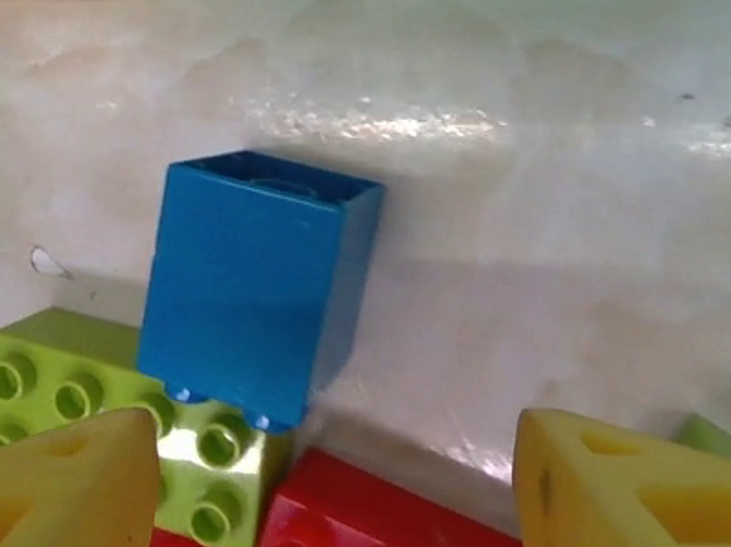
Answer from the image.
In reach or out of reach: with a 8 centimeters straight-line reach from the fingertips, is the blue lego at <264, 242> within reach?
yes
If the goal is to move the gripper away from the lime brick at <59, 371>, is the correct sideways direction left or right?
right
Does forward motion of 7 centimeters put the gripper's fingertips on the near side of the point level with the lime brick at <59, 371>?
no
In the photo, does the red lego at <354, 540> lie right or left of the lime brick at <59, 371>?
right
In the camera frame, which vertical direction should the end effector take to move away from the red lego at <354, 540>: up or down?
up
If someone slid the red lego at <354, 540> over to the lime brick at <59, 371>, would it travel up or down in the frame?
up
